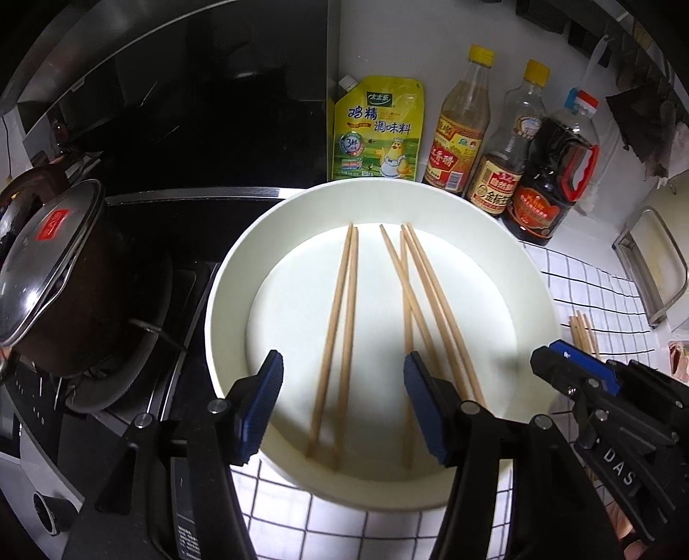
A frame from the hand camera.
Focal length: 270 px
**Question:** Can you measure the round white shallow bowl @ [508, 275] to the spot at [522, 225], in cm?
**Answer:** About 15.3 cm.

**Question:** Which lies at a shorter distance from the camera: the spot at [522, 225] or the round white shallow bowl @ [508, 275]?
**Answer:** Looks like the round white shallow bowl @ [508, 275].

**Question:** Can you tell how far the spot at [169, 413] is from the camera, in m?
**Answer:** The camera is 0.193 m from the spot at [169, 413].

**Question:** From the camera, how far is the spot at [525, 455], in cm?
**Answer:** Depth: 5.2 cm.

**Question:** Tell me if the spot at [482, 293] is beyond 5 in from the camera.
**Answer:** Yes.

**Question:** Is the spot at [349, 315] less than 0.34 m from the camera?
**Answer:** Yes.

